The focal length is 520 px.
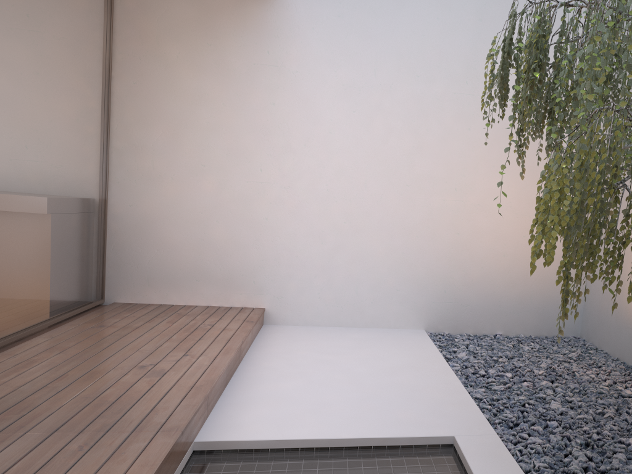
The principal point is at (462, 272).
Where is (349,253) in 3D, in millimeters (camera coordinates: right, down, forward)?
(-924, -154, 4250)

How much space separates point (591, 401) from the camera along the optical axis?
312 centimetres

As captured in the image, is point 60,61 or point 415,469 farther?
point 60,61

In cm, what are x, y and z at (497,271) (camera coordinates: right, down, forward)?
(31, 0, 457)

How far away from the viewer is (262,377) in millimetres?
2952

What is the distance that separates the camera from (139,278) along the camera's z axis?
3.91 meters

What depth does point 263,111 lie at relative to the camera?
396 cm

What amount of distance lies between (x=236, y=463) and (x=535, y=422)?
144cm

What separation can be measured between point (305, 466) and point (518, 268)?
2.88 m

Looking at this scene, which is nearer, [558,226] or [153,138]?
[558,226]

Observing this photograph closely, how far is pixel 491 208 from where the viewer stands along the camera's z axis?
4.48m

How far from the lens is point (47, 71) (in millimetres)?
2914

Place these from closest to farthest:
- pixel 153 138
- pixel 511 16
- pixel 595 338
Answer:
pixel 511 16 → pixel 153 138 → pixel 595 338

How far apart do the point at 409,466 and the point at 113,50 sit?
3.63m

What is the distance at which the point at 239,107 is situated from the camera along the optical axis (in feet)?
12.8

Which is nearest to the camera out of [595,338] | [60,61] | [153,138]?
[60,61]

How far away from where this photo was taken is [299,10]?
3.93 m

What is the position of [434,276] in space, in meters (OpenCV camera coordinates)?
(-0.24, 0.04, 4.45)

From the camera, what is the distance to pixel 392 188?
14.0 ft

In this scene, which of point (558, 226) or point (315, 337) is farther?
point (315, 337)

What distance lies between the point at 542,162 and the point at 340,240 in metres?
1.85

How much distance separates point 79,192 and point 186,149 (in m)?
0.76

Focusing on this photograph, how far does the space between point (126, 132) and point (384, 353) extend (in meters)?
2.49
